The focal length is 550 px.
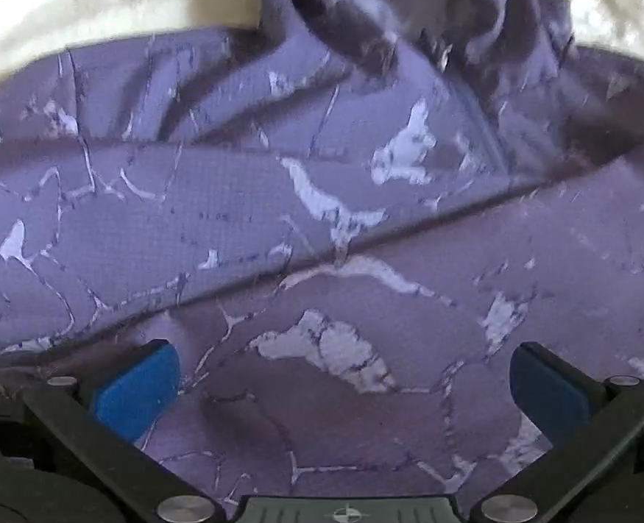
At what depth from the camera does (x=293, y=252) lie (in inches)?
6.40

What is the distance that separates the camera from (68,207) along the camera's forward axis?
0.15 meters

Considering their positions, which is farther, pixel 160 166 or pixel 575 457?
pixel 160 166

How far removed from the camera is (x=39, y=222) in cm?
14.9

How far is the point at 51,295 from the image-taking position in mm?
142

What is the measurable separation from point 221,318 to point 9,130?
0.11 meters

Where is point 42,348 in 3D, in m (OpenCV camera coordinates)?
(-0.076, 0.024, 0.135)

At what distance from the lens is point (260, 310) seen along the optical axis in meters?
0.15

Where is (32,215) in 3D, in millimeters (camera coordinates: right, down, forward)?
(-87, -13, 149)

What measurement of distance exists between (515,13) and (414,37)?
6.1cm

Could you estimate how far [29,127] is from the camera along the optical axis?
0.570ft

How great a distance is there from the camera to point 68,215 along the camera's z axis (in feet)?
0.50

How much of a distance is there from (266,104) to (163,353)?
0.365 ft

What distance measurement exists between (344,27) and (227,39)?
0.05 m

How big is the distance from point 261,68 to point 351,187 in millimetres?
64

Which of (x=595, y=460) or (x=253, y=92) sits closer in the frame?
(x=595, y=460)

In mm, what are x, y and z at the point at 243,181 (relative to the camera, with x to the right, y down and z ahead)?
(-24, -24, 167)

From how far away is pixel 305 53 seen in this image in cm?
20.7

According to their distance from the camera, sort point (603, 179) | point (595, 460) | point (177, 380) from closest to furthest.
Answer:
point (595, 460) < point (177, 380) < point (603, 179)

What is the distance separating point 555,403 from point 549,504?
52mm

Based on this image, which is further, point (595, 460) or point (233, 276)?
point (233, 276)

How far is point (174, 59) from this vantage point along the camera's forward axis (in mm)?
204

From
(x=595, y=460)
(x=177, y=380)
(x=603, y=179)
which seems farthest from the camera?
(x=603, y=179)
